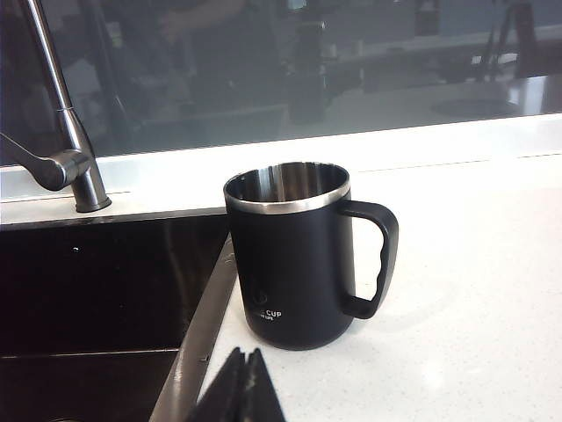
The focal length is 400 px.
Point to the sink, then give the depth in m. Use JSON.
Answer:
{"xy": [97, 281], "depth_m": 0.530}

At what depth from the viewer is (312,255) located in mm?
241

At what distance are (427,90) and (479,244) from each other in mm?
286

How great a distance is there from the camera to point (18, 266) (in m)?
0.526

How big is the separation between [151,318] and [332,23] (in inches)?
18.60

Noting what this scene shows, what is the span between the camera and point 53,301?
1.785 feet

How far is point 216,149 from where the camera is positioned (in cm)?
61.0

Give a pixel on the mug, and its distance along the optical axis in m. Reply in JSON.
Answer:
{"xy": [295, 255], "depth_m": 0.239}

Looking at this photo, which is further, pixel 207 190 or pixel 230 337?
pixel 207 190

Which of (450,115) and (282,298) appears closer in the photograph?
(282,298)

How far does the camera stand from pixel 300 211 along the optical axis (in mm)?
229

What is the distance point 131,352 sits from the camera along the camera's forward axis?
56.1 cm

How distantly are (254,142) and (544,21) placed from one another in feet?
1.411

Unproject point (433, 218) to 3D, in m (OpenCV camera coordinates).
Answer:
(0.161, 0.010, 0.439)

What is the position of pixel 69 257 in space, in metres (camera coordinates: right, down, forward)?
(-0.281, 0.061, 0.521)

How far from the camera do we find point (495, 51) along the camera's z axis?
55.1 centimetres

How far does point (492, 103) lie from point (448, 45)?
10.7 cm

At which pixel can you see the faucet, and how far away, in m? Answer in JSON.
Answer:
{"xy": [62, 105], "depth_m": 0.536}

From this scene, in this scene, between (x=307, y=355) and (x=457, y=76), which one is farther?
(x=457, y=76)

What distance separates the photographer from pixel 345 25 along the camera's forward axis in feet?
1.801
